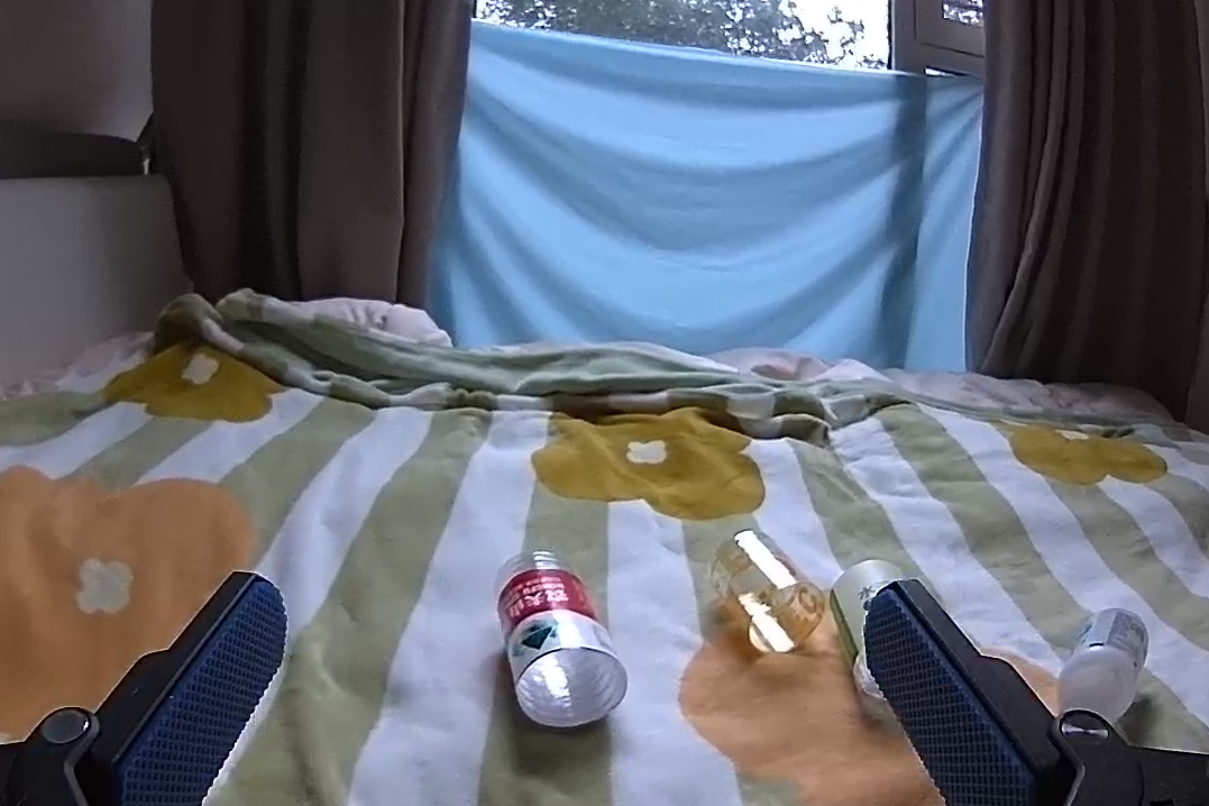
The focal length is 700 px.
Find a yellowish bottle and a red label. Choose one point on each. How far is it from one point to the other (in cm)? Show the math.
Yellowish bottle: pixel (768, 598), depth ≈ 46.0 cm
Red label: pixel (537, 588), depth ≈ 42.0 cm
Difference across the image ≈ 16.2 cm
Depth difference = 46.0 − 42.0 = 4.0 cm
Distance = √(difference across the image² + depth difference²) = √(16.2² + 4.0²) = 16.7 cm
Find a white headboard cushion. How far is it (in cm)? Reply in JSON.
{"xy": [26, 280], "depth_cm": 69.5}
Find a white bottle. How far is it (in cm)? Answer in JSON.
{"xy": [1098, 679], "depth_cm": 32.3}
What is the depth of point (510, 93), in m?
1.213
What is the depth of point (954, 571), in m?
0.530
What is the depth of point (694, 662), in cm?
44.0
